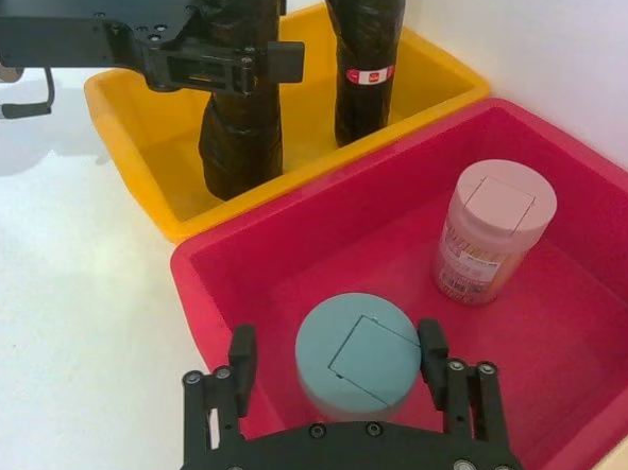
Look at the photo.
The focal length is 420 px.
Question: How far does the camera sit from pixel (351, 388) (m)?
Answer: about 0.155 m

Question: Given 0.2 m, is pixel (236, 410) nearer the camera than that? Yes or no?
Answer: yes

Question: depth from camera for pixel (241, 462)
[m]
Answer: about 0.103 m

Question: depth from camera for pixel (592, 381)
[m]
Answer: about 0.229 m

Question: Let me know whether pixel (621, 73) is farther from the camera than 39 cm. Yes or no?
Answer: no

